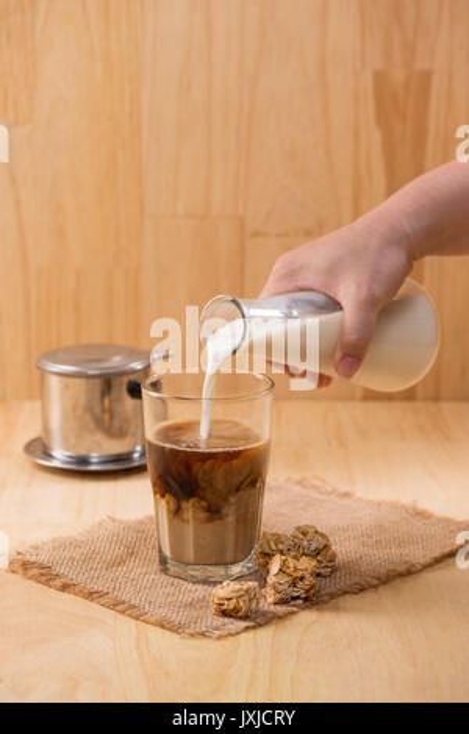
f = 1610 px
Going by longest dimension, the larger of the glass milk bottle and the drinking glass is the glass milk bottle.
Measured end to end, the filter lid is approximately eight centimetres.
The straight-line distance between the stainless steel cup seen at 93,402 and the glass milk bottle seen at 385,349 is twenty-seven centimetres.
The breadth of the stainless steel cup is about seven centimetres.
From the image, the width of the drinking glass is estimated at seven centimetres.
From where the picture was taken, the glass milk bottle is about ninety-four centimetres away.
